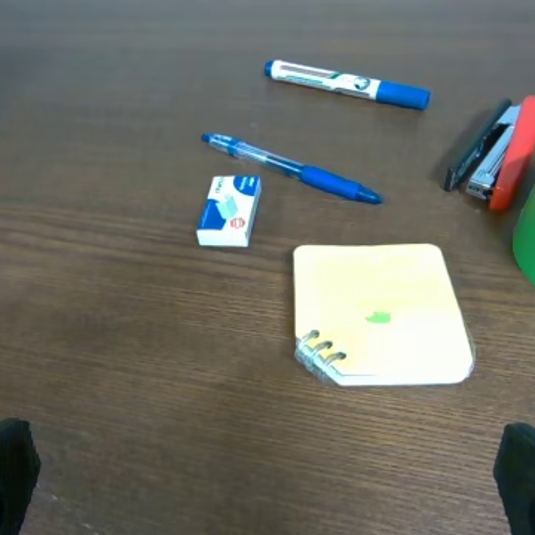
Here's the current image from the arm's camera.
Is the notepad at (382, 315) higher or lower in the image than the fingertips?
higher

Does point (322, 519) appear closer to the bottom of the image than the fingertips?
yes

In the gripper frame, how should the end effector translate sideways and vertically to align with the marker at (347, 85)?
right 6.1 cm / up 4.3 cm

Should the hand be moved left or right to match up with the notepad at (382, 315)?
right

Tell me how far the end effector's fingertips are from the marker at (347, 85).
roughly 34.7 cm

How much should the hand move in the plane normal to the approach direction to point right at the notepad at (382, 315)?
right 5.6 cm / down 5.1 cm

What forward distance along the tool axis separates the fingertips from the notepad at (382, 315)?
roughly 13.6 cm

